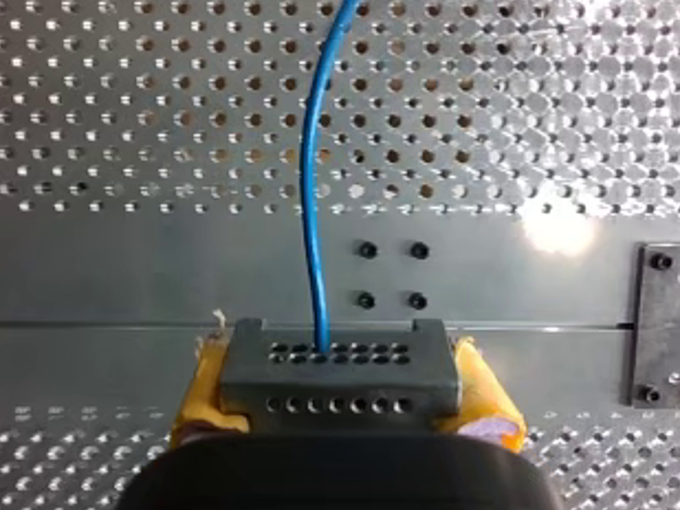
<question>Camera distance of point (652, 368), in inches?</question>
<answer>Approximately 15.7 in</answer>
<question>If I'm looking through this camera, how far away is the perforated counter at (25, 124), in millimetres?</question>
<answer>Approximately 375 mm</answer>
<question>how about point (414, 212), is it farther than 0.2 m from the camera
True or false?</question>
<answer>True</answer>
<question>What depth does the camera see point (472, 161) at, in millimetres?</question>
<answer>Approximately 385 mm</answer>
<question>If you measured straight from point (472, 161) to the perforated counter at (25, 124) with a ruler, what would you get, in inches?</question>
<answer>Approximately 10.0 in</answer>
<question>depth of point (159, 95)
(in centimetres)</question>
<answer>Approximately 37.6 cm</answer>
